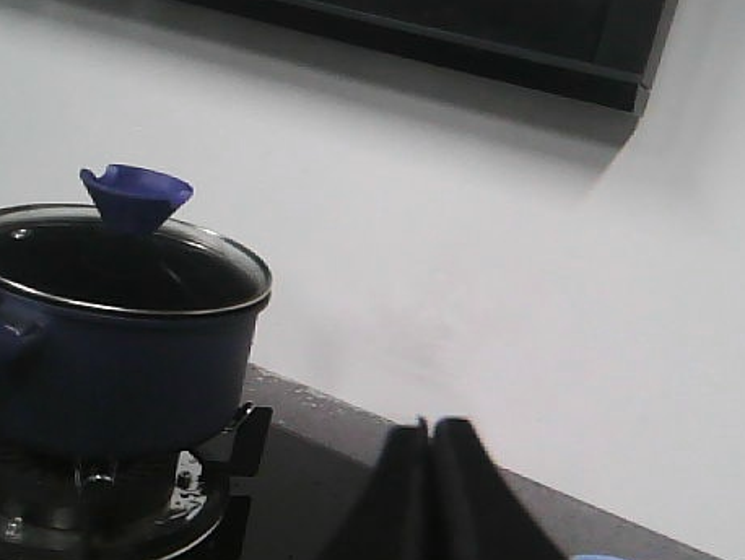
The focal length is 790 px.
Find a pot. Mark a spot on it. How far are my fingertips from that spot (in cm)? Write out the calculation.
Where the fingertips would meet: at (438, 481), depth: about 11.7 cm
Pot: at (96, 334), depth: about 38.6 cm
Forward = object depth - fingertip depth = 38.6 - 11.7 = 26.9 cm
Right of the fingertips: about -16.3 cm
Down from the fingertips: about 0.2 cm
Straight-line distance = sqrt(forward^2 + right^2 + down^2) = sqrt(26.9^2 + (-16.3)^2 + 0.2^2) = 31.5 cm
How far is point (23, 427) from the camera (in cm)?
39.5
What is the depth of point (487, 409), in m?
0.676
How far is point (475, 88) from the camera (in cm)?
64.4
